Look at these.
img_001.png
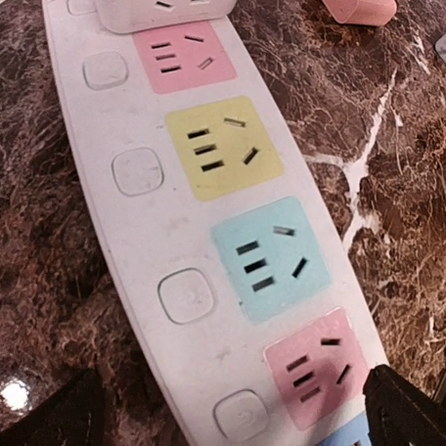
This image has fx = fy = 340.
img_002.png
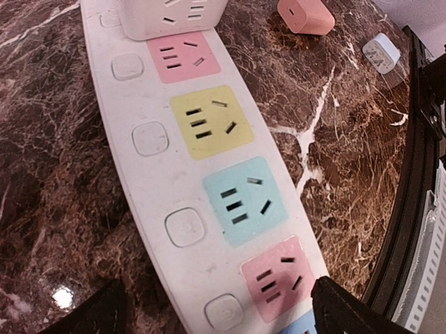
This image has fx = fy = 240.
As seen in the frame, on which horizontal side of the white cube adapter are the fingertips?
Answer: right
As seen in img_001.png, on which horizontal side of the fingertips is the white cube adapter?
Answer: left
